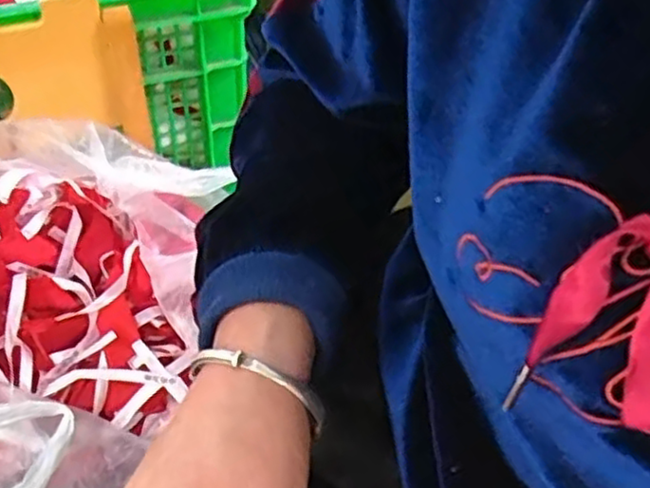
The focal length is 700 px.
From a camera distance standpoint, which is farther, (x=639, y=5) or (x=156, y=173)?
(x=156, y=173)

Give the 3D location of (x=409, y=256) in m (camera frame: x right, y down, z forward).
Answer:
(0.041, 0.007, 0.358)

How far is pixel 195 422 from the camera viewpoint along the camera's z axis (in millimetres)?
261

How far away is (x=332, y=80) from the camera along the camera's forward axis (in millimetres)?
371

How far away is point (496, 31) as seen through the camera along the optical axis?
0.255 m

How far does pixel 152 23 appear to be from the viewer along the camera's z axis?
2.171ft

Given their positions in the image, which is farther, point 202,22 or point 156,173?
point 202,22

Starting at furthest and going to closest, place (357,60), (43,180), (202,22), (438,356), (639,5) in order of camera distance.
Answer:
(202,22)
(43,180)
(357,60)
(438,356)
(639,5)

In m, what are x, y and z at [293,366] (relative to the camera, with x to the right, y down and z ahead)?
(-0.013, 0.049, 0.283)

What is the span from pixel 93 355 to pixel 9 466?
4.04 inches

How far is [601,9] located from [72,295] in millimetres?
461

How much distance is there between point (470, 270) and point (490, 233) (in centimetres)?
1.9

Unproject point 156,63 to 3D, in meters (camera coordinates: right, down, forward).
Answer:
(-0.175, -0.186, 0.713)

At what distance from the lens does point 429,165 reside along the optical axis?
30.3 centimetres

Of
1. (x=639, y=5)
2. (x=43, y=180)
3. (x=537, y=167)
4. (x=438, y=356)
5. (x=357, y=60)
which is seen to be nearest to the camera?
(x=639, y=5)

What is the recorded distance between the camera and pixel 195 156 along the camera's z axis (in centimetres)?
79.5

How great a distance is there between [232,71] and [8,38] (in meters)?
0.236

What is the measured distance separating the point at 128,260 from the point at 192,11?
0.841 feet

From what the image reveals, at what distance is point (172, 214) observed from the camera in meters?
0.598

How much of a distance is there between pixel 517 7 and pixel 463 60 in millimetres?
37

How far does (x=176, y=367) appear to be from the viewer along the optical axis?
0.549m

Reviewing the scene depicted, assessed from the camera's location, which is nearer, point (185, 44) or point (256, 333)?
point (256, 333)

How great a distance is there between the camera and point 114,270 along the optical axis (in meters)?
0.599
